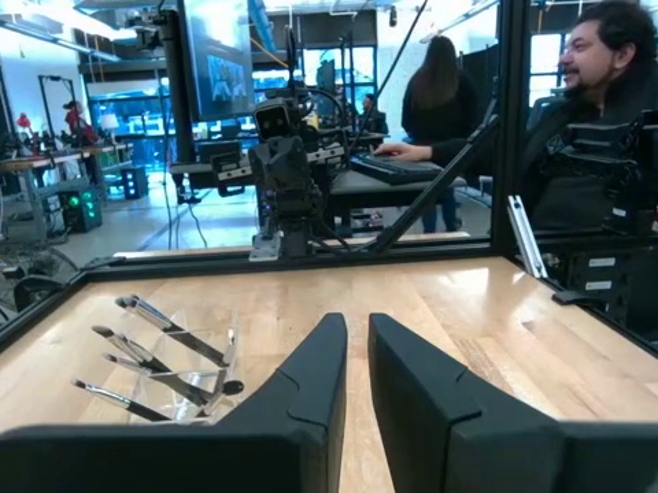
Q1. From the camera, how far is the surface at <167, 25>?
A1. approximately 110.6 cm

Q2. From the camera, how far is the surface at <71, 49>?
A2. approximately 477.3 cm

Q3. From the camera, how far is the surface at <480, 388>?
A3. approximately 6.8 cm

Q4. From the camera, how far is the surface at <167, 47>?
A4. approximately 112.7 cm

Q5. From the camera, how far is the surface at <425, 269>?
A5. approximately 74.1 cm

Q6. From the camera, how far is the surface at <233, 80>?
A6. approximately 134.4 cm

